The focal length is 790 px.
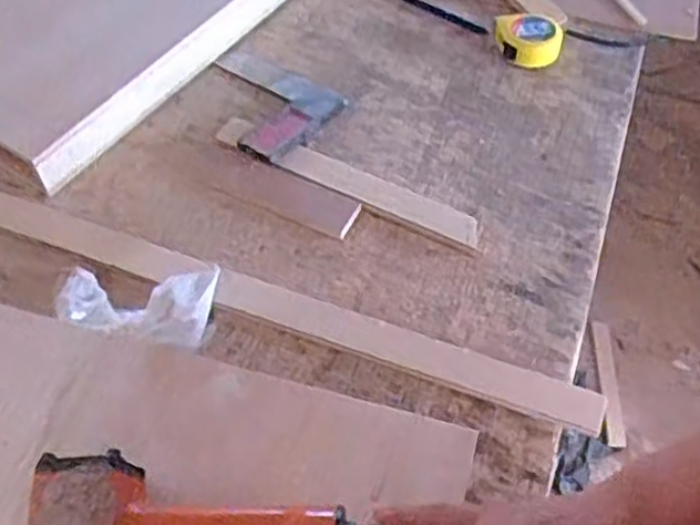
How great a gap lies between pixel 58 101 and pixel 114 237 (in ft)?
2.316

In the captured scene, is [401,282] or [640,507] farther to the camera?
[401,282]

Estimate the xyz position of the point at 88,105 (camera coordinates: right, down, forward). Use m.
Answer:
(-0.435, -0.260, 1.321)

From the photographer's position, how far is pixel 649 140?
1.912 meters

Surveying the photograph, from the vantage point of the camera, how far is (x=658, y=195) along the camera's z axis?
5.939 feet

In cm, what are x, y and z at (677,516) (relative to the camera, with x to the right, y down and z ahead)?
(18.1, 14.1, 42.8)

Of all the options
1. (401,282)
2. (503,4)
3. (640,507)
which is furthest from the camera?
(503,4)

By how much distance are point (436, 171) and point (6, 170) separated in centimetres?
40.7

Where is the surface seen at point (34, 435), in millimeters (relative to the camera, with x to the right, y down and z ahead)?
(-226, 125, 569)

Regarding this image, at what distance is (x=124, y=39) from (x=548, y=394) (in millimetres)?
928

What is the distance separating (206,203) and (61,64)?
0.682 meters

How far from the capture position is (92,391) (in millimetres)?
585

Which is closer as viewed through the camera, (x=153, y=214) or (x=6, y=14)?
(x=153, y=214)

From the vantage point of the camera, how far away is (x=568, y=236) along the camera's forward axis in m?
0.724

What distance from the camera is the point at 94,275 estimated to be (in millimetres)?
664

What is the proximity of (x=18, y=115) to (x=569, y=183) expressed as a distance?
0.952 metres

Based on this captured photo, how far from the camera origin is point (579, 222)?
2.409ft

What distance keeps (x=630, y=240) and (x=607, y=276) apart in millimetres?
159

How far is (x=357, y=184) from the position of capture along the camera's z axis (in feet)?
2.423

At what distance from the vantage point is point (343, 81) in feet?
2.756

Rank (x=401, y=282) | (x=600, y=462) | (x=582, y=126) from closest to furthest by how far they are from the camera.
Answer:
(x=401, y=282) → (x=582, y=126) → (x=600, y=462)

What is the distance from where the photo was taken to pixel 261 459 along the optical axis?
54.7 centimetres

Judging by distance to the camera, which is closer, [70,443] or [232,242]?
[70,443]
